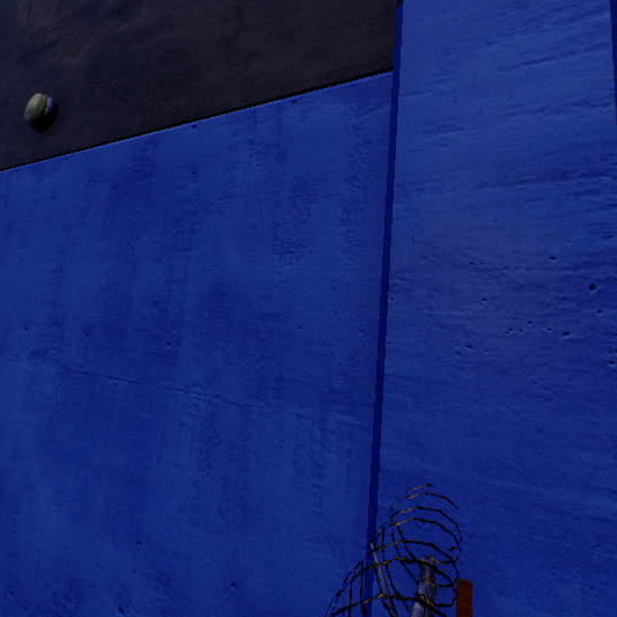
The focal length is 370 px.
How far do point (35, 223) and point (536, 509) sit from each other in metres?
5.15

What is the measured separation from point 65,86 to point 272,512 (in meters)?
5.33

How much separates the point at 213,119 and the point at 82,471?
3324 millimetres

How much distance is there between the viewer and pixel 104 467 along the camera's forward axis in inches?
122

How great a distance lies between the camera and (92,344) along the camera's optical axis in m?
3.39

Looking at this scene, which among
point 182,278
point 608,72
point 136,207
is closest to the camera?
point 608,72

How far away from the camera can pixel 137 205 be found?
11.3 ft

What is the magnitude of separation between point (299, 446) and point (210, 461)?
0.73m

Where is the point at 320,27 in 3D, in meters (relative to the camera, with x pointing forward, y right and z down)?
(2.91, 0.09, -2.28)

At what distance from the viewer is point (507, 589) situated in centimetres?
152

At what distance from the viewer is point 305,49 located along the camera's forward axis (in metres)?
2.94

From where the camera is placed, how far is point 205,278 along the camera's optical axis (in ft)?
9.77

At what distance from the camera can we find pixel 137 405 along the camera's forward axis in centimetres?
305

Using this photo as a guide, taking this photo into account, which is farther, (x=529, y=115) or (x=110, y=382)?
(x=110, y=382)

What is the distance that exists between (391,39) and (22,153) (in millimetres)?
4702

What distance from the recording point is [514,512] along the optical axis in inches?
61.0

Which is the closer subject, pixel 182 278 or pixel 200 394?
pixel 200 394

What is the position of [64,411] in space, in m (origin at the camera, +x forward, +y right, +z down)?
(3.40, -2.31, 0.97)

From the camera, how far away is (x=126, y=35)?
3.98 m

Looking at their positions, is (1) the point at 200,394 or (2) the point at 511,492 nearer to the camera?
(2) the point at 511,492

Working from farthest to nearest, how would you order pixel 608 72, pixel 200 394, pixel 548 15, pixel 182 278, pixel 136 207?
pixel 136 207 > pixel 182 278 > pixel 200 394 > pixel 548 15 > pixel 608 72

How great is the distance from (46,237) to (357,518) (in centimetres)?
419

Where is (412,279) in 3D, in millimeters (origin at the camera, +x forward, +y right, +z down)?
(1833, 500, -143)
